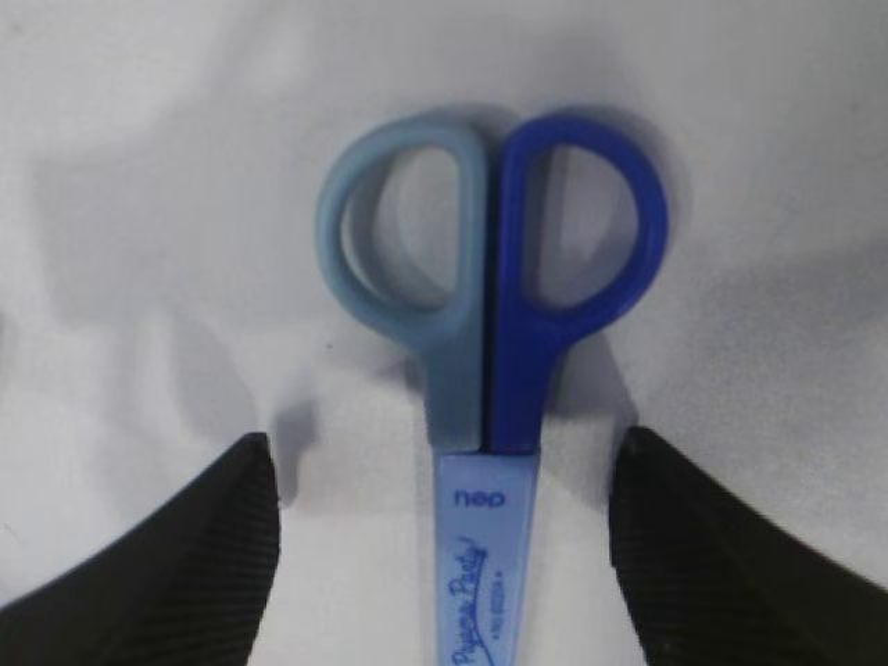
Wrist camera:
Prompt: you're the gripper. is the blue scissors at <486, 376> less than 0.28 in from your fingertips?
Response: No

